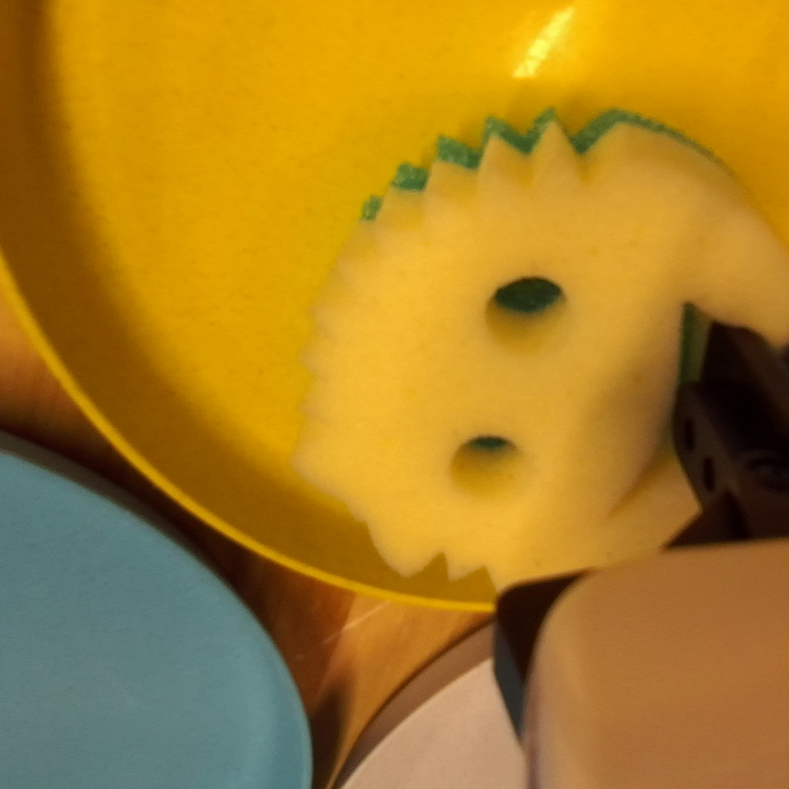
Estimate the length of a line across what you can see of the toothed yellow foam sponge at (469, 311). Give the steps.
True size ≈ 7.1 cm
Edge pixels: (350, 240), (666, 429)
Apparent size = √((666 - 350)² + (429 - 240)²) = 368 px
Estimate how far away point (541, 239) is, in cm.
13.5
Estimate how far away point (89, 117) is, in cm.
15.5
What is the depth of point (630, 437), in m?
0.153
